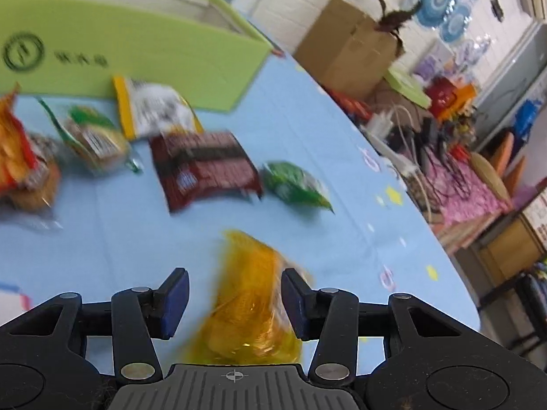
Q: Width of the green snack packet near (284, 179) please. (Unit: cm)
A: about 3.3cm
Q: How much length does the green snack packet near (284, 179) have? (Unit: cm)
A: about 7.1cm
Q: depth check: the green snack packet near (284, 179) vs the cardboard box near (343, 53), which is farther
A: the cardboard box
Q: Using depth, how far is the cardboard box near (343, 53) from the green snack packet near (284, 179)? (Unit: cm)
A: about 73.7cm
